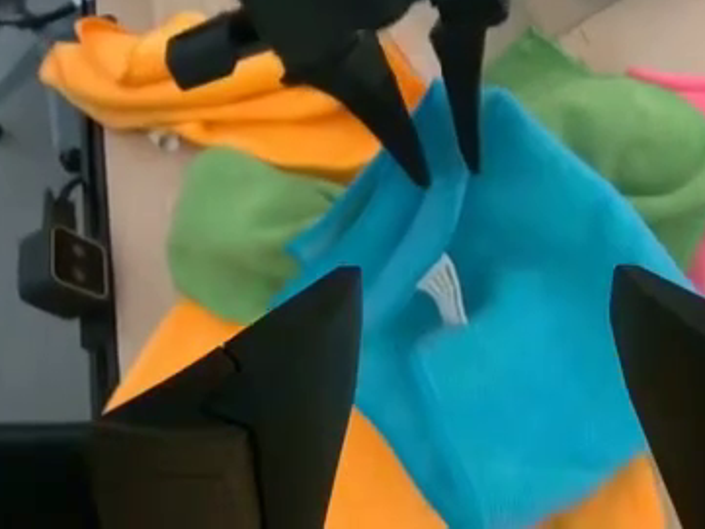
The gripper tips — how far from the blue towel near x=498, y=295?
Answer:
190 millimetres
